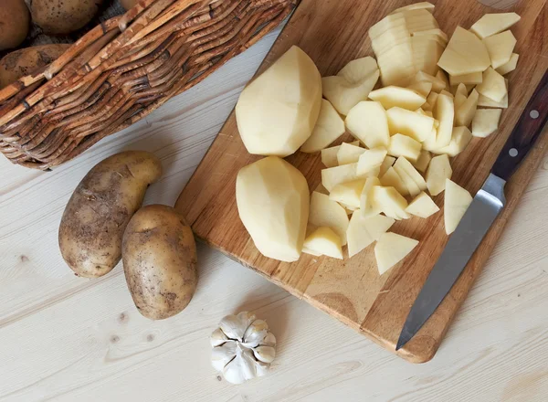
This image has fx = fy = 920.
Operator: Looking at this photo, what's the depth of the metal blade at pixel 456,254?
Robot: Roughly 0.680 m from the viewpoint.
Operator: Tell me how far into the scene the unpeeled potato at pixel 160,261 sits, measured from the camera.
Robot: I'd estimate 0.669 m.
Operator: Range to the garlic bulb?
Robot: Around 0.709 m.
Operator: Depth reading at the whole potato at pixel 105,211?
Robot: I'd say 0.694 m.
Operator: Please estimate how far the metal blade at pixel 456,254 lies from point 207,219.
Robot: Somewhere around 0.191 m.
